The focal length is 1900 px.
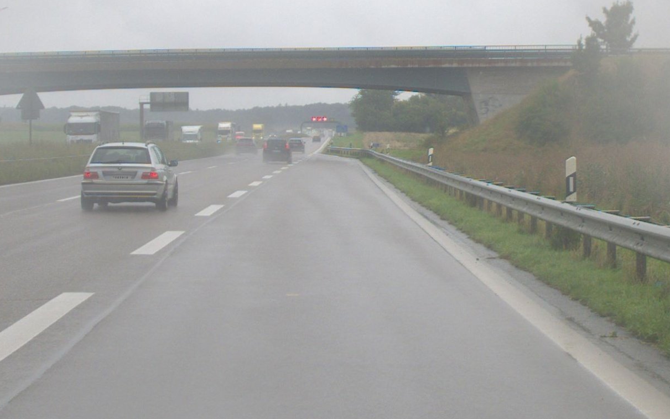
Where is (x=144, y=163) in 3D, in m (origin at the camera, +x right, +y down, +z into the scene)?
(-3.72, -0.89, 36.94)

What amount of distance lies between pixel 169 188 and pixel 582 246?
525 inches

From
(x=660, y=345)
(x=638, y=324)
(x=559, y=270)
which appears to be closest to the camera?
(x=660, y=345)

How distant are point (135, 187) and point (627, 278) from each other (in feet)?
59.8

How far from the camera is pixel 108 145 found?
122ft

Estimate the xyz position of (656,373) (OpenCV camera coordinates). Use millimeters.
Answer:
(2154, 1091, 12768)

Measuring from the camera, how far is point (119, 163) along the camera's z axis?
36.9 meters

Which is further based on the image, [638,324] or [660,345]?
[638,324]

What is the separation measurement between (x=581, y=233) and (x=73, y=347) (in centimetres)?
1313

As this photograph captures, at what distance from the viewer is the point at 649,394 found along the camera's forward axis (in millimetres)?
11643

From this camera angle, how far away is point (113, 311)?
55.1ft

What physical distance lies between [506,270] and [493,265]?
0.90m

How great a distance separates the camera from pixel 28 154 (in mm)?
66539

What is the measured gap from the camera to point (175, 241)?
27.3 m

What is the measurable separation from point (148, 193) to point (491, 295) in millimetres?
14678

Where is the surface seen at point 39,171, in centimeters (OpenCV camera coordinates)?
(-1009, -127, 6451)

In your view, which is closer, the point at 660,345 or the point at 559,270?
the point at 660,345

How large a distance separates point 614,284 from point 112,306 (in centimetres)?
564

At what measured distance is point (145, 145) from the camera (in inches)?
1462

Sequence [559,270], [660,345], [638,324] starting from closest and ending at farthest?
[660,345]
[638,324]
[559,270]

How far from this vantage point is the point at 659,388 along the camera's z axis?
39.2 feet

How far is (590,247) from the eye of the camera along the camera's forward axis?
83.5ft

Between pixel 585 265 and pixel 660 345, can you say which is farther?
pixel 585 265
